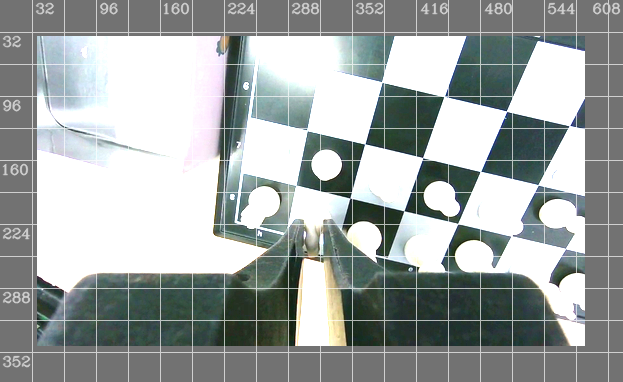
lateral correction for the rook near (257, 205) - Left by 29 millimetres
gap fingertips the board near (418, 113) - 78 millimetres
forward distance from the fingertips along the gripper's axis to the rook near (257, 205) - 5 millimetres
